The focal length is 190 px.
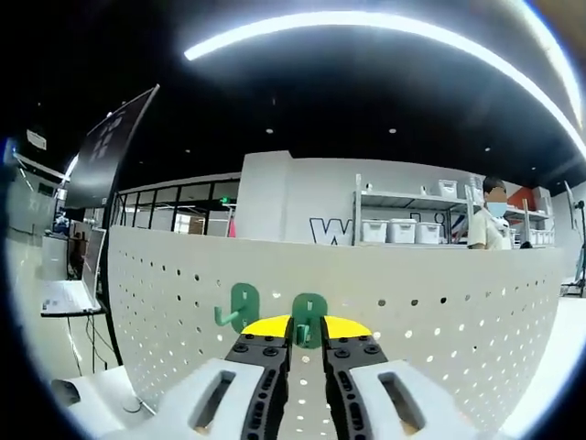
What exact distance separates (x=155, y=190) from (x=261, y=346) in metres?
5.751

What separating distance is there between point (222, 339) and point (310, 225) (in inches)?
102.71

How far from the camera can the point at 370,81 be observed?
4.640ft

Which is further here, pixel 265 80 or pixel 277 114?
pixel 277 114

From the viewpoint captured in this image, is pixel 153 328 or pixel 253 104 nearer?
pixel 153 328

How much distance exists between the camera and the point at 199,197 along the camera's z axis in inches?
147.05

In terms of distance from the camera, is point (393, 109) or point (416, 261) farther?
point (393, 109)

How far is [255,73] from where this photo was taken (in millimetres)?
1437

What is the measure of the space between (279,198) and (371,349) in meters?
2.646

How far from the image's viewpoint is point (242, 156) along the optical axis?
304.7 cm

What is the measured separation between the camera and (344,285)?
0.124 meters

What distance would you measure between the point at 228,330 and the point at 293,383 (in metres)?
0.070

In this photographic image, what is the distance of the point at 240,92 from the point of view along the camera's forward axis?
1679 mm

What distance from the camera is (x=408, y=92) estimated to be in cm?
141.7

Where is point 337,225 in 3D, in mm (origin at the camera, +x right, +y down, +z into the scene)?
(468, 2, 2668)

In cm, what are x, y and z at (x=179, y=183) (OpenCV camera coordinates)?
(-302.0, -101.8, 390.6)

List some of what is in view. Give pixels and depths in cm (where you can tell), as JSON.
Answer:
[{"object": "person", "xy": [485, 220]}, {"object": "plate", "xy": [439, 312], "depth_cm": 10.7}]

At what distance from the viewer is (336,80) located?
1.489m
